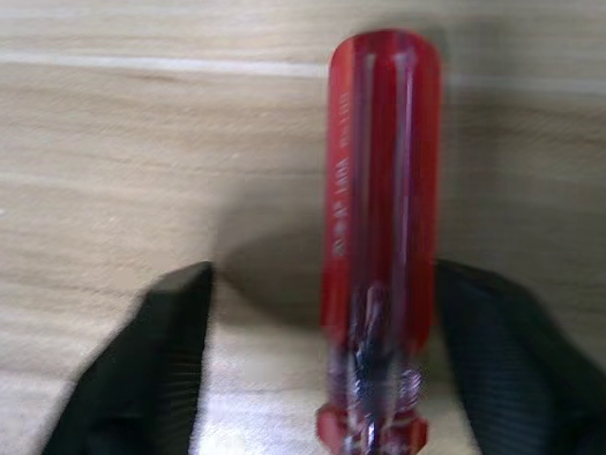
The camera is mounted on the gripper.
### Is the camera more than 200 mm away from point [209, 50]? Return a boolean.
false

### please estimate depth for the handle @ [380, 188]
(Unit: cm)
roughly 9.0 cm

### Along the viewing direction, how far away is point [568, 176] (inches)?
roughly 4.1 in

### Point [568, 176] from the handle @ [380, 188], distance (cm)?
roughly 4.6 cm

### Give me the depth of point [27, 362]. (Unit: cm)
roughly 10.9 cm

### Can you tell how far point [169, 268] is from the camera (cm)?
roughly 10.7 cm

